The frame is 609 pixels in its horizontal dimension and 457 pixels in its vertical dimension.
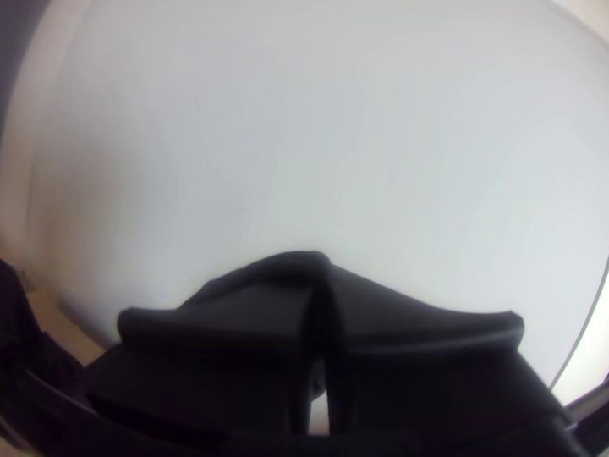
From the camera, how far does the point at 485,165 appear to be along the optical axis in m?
0.492

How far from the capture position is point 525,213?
1.602ft

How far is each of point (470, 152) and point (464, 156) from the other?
1.6cm

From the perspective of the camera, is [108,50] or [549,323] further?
[108,50]

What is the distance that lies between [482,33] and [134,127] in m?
0.865

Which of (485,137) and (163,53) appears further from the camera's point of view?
(163,53)

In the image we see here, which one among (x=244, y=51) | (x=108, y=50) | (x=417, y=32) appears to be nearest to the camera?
(x=417, y=32)

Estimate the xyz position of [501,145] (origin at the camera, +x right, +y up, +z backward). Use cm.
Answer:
(40.4, 16.0, -48.0)

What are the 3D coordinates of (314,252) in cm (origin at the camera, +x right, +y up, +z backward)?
(1.9, -4.7, -57.0)

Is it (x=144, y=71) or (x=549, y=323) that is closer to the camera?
(x=549, y=323)

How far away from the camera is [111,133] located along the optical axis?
2.052 ft

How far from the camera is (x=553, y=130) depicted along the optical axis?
447mm

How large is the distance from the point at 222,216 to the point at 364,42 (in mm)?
471

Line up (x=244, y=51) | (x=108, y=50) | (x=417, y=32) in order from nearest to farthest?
(x=417, y=32) → (x=244, y=51) → (x=108, y=50)

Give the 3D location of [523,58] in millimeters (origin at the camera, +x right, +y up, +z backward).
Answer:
(502, 374, -435)

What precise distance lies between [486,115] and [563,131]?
0.229 meters

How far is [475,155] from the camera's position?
494mm

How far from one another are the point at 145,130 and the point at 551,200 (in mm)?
967

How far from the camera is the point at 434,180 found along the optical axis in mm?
515

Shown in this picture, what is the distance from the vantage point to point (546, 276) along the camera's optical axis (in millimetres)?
493

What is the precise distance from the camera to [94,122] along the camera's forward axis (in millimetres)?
635

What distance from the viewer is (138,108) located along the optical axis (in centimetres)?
60.3

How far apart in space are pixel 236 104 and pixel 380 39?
0.334 meters
